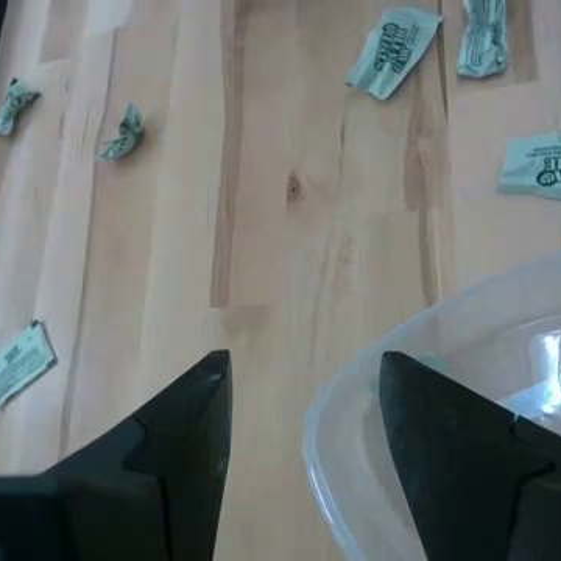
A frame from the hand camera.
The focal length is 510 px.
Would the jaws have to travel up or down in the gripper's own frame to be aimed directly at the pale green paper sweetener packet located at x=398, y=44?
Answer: up
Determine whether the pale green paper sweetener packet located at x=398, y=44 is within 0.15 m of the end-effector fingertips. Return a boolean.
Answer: false
